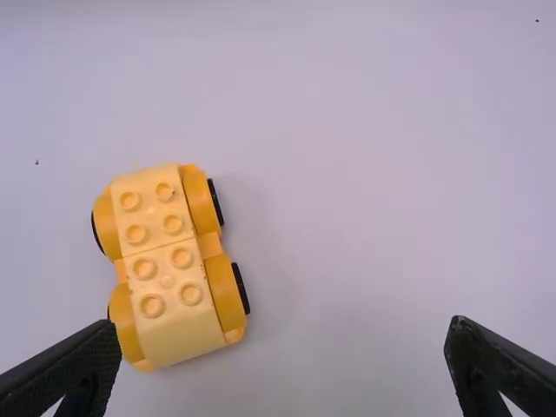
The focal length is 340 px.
> Operator check: the studded car left or right of TCP?
left
> What's the forward offset of the studded car from the fingertips along the tool axis, in mm?
52
